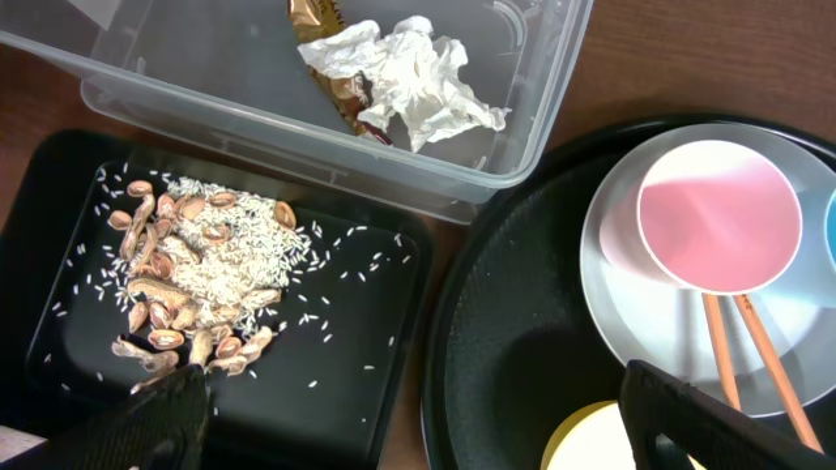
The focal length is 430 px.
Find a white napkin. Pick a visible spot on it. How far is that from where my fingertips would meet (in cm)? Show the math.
Where the fingertips would meet: at (414, 386), depth ≈ 9.5 cm
White napkin: at (408, 64), depth ≈ 26.9 cm
Ahead = object depth − fingertip depth = 26.9 − 9.5 = 17.4 cm
Right of the fingertips ≈ -0.6 cm
Down from the fingertips ≈ -14.3 cm
Total distance = √(ahead² + right² + down²) = √(17.4² + (-0.6)² + (-14.3)²) = 22.5 cm
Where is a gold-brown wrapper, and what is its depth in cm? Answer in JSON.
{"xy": [327, 24], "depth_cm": 30.1}
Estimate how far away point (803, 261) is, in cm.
28.2
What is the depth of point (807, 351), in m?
0.274
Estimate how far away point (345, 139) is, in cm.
20.8
